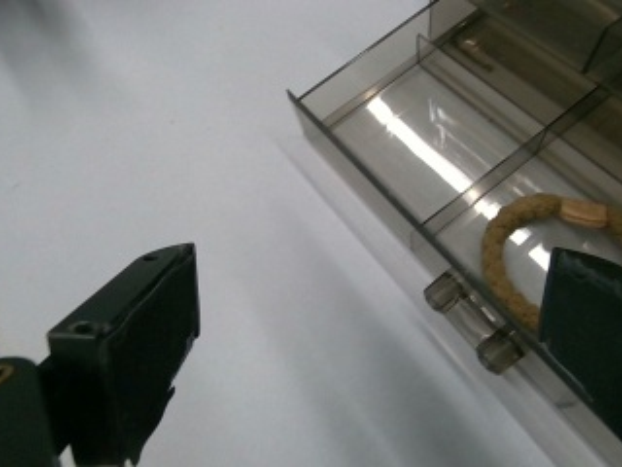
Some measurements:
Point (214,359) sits 0.17 m from the camera.
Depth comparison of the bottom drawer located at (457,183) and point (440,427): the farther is the bottom drawer located at (457,183).
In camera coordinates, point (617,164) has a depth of 0.16 m.
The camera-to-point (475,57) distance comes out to 0.20 m.
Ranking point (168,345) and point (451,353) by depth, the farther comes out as point (451,353).
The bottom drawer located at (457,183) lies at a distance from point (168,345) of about 0.14 m.
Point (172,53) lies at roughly 0.25 m from the camera.
